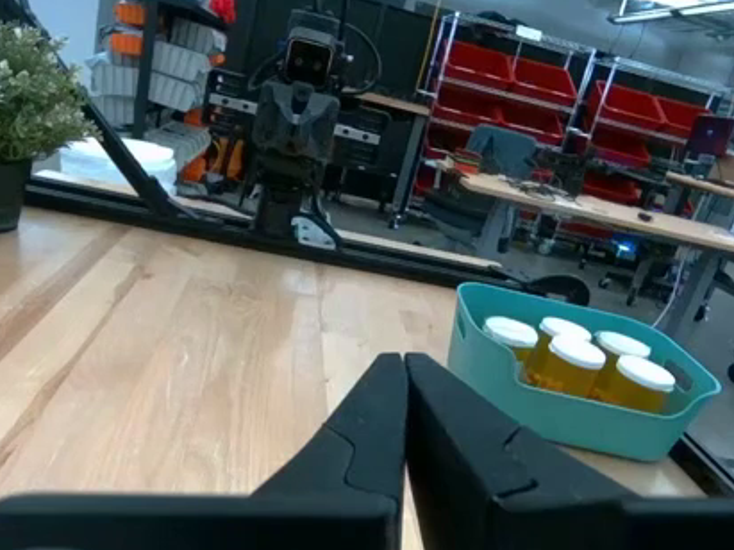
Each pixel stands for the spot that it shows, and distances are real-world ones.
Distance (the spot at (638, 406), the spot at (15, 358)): 18.8 inches
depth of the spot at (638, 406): 18.8 inches
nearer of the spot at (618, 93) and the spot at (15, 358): the spot at (15, 358)
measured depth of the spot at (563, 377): 19.1 inches
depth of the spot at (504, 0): 194.6 inches
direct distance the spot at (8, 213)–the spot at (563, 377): 22.3 inches
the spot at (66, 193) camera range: 27.7 inches
